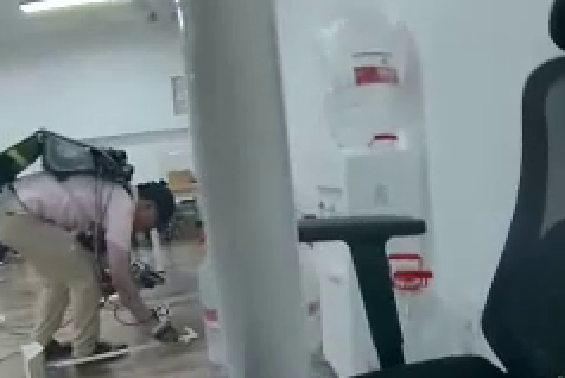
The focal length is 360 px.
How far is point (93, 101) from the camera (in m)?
4.38
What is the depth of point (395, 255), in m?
1.09
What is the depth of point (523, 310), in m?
0.55
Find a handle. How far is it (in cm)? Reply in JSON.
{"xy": [231, 117], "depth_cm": 7.0}
